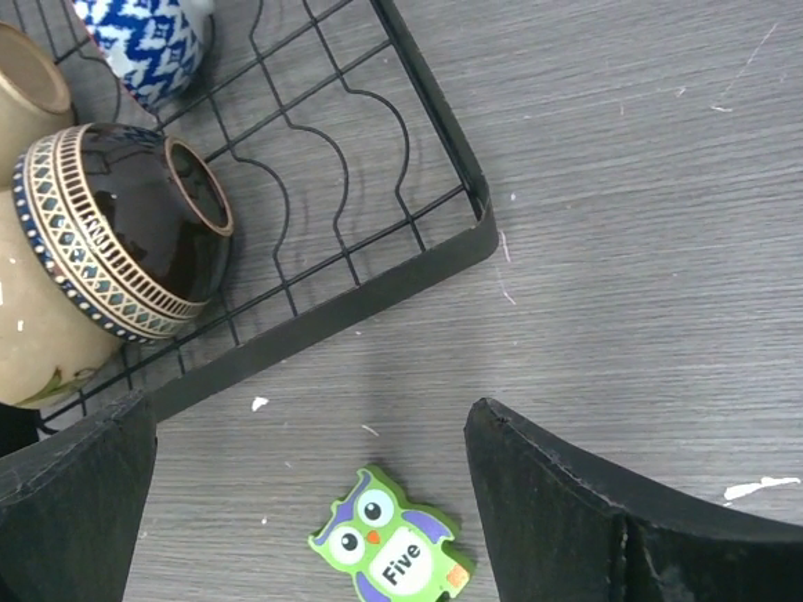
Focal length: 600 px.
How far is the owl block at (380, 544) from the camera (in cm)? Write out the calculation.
True span ≈ 6.7 cm
Edge pixels: (332, 508), (450, 597)
Span in pixels = √((450 - 332)² + (597 - 508)²) = 148 px
Depth = focal length · true span / span in pixels = 600 · 6.7 / 148 = 27.2 cm
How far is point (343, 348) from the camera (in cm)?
31.7
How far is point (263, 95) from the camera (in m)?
0.329
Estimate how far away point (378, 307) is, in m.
0.282
